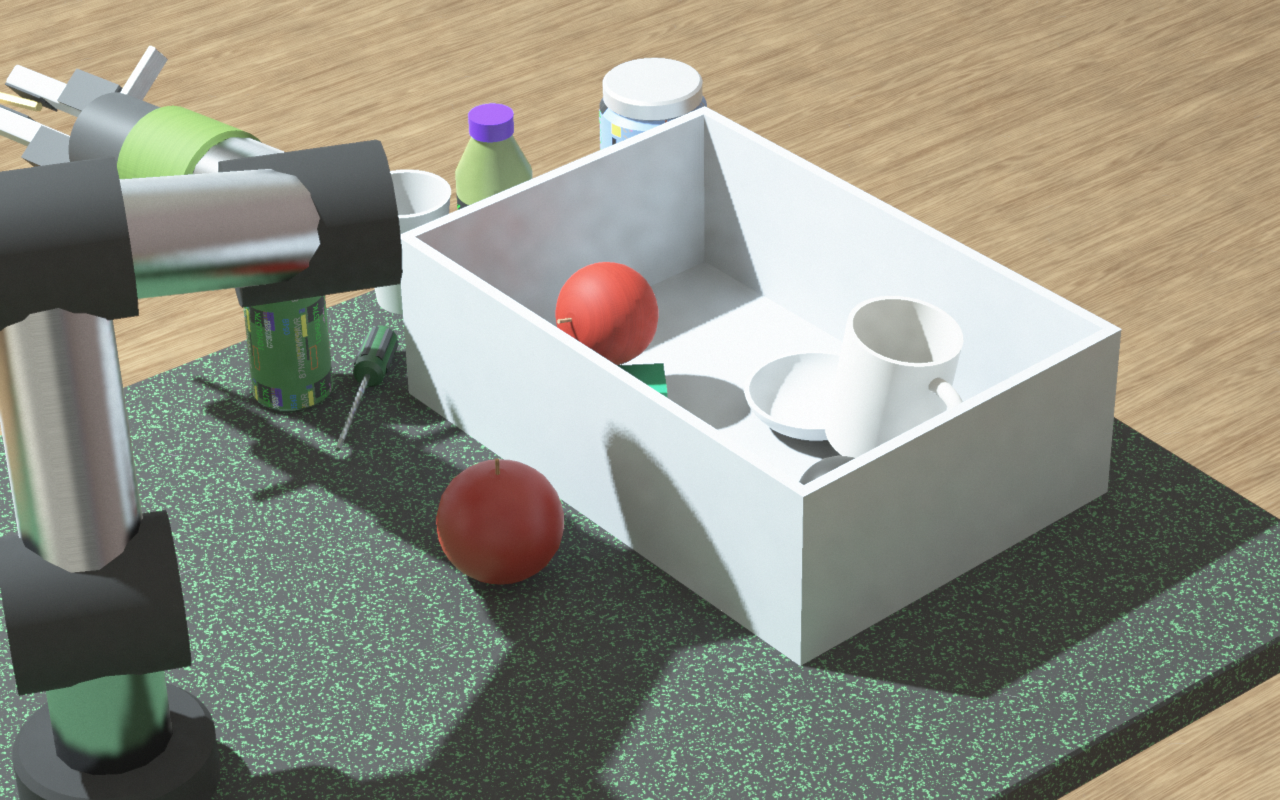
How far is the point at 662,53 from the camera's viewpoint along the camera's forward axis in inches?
164.70

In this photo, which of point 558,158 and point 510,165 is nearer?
point 510,165

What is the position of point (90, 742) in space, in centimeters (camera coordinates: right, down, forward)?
(-29.2, 18.2, 156.8)

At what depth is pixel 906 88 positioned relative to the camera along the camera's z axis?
4.083 meters

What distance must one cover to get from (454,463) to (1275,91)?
7.998 feet

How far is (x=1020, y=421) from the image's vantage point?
5.722ft

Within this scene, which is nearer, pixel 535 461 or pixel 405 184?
pixel 535 461

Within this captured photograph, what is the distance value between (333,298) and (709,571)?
196.8 centimetres

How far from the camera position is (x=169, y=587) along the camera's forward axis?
1523mm

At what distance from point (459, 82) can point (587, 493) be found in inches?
93.27

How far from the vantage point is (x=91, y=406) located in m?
1.505

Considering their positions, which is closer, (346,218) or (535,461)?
(346,218)

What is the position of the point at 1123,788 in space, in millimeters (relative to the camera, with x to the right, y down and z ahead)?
(470, 378, 2871)

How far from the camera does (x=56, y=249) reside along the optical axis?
147.1cm

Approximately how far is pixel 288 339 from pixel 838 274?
0.366 metres

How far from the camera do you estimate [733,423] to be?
6.249 feet

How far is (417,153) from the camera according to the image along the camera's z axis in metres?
3.953
